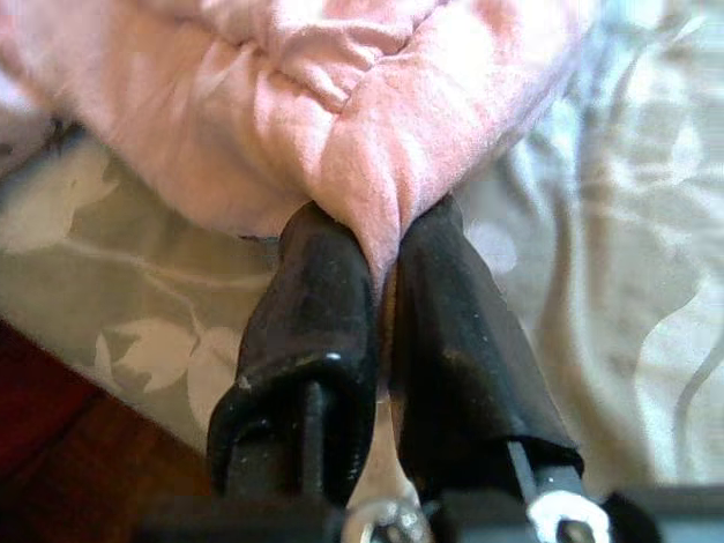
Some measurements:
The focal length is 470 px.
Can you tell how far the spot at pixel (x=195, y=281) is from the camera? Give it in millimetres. Maybe 184 millimetres.
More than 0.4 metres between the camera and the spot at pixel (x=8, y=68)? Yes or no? no
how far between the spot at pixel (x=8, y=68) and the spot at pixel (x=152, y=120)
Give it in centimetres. Roughly 6.6 centimetres.
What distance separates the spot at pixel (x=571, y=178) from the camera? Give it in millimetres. Roughly 172 millimetres from the viewpoint.
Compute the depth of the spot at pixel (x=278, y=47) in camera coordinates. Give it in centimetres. Roughly 10.2 centimetres from the viewpoint.
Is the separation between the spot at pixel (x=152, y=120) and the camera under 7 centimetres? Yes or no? no
